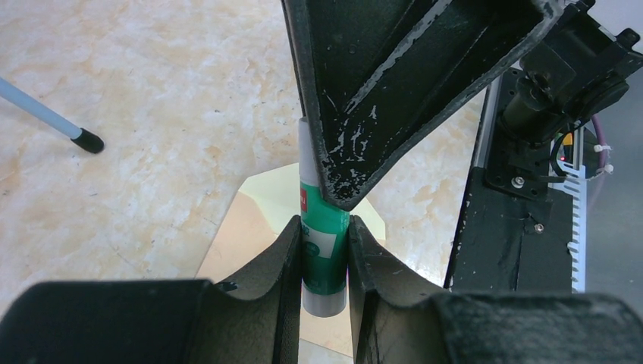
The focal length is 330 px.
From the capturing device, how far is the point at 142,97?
1.293 ft

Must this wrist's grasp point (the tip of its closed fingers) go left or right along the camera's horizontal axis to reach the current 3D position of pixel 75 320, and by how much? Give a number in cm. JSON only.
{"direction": "left", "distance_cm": 2.5}

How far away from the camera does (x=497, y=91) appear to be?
439 mm

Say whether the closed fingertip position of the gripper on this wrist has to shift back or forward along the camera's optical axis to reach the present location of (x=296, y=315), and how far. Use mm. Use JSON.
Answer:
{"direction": "back", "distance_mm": 42}

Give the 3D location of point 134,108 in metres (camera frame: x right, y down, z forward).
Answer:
(-0.228, -0.088, 0.386)

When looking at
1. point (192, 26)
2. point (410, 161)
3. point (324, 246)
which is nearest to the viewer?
point (324, 246)

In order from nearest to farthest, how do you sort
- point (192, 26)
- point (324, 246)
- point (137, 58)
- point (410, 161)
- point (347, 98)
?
point (347, 98) < point (324, 246) < point (410, 161) < point (137, 58) < point (192, 26)

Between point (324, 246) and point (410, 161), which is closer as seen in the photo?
point (324, 246)

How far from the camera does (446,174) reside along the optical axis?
1.235ft

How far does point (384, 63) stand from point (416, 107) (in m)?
0.016

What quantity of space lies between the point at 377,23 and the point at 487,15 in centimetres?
2.7

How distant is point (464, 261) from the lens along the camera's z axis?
0.329 meters

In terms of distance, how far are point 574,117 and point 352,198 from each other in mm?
312

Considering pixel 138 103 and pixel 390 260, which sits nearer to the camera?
pixel 390 260

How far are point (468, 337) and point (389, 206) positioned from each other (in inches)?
12.78

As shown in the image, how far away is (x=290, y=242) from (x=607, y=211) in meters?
0.414

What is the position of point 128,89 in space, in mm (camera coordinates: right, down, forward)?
(-243, -114, 398)

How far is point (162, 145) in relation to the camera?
0.366m

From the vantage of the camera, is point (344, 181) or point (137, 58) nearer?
point (344, 181)

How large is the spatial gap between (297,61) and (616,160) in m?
0.482

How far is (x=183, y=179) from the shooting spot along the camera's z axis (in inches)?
13.73

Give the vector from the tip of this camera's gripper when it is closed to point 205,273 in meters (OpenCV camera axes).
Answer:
(-0.114, 0.066, 0.156)

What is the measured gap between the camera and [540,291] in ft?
1.034

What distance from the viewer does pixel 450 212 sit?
0.354 metres

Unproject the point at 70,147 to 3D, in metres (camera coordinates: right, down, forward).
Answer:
(-0.282, -0.038, 0.356)

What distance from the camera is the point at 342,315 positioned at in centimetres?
29.8

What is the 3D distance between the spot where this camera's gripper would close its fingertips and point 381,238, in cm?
19.6
